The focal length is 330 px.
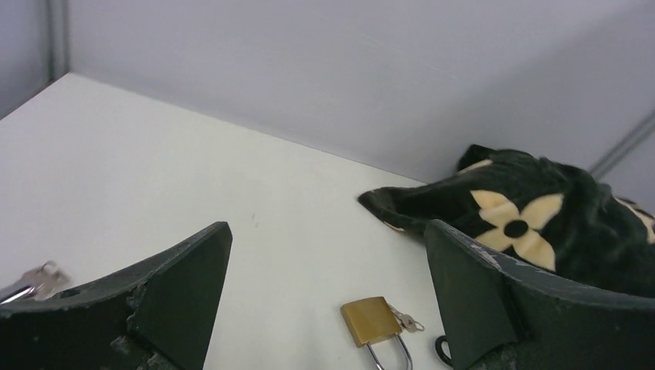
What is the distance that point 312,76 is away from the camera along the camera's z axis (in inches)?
24.92

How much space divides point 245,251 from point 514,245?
39.6 cm

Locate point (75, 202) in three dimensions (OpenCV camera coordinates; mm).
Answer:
(-288, 18, 370)

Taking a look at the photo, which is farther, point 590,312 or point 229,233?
point 229,233

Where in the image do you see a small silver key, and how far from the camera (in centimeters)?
(405, 322), 43.2 centimeters

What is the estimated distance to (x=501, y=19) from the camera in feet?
2.019

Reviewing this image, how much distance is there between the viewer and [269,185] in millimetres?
541

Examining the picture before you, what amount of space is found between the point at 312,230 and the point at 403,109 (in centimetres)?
35.4

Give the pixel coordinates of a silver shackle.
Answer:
(375, 357)

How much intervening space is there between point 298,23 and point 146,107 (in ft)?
0.973

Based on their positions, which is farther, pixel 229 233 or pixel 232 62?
pixel 232 62

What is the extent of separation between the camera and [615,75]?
0.722 meters

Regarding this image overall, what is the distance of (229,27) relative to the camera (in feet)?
1.838

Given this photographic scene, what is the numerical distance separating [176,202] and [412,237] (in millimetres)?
389

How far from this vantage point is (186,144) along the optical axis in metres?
0.531

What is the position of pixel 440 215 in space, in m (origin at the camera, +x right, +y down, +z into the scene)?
(0.187, 0.051, 0.579)

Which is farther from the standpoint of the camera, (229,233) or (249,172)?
(249,172)

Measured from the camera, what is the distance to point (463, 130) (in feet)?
2.487

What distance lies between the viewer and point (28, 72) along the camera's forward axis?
0.502 meters
